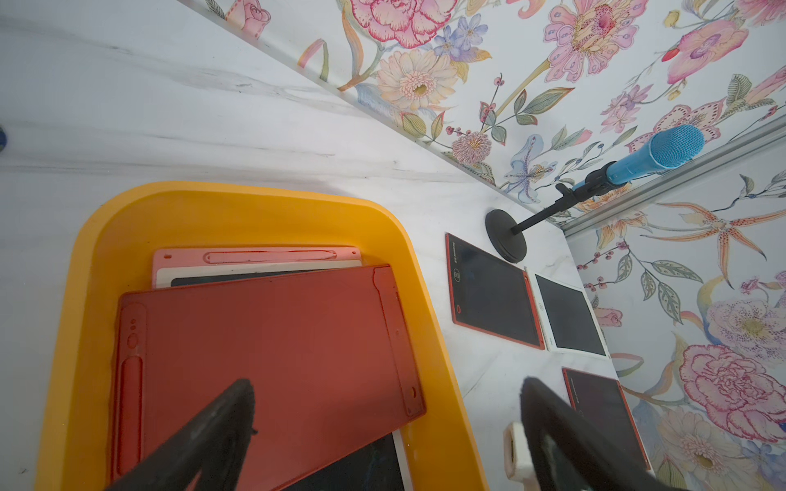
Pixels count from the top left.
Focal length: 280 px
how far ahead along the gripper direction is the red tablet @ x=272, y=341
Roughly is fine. 10 centimeters
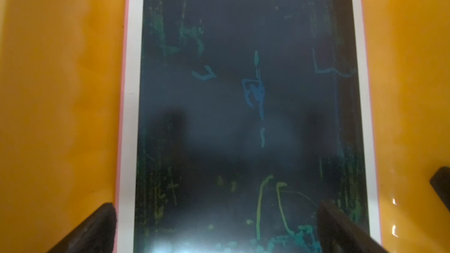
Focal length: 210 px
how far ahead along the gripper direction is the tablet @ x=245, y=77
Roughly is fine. 7 centimeters
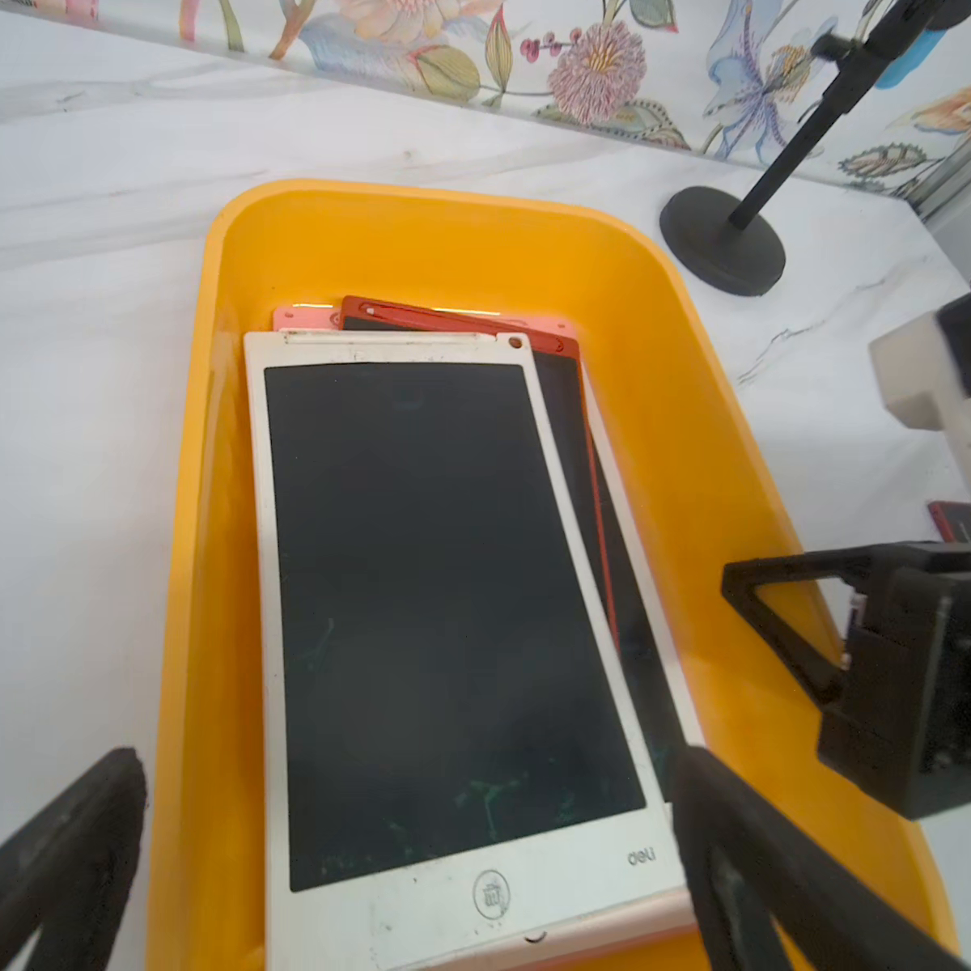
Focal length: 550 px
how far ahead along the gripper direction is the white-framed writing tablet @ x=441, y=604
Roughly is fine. 12 centimeters
